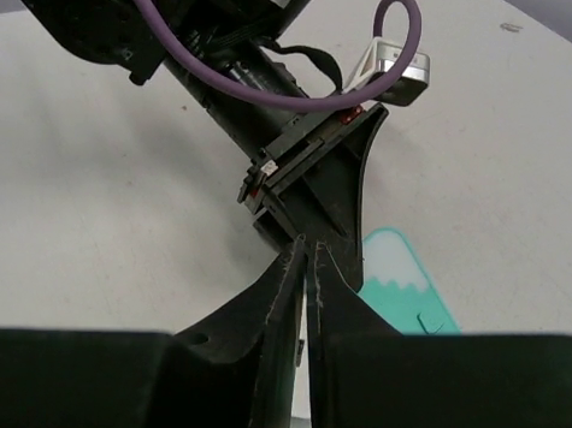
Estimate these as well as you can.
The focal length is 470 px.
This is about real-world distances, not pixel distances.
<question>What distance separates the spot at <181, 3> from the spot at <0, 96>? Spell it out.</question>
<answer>two hundred ninety-three millimetres</answer>
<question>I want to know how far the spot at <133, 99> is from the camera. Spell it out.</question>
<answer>four hundred seventy-one millimetres</answer>
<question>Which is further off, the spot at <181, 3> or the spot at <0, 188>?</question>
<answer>the spot at <0, 188></answer>
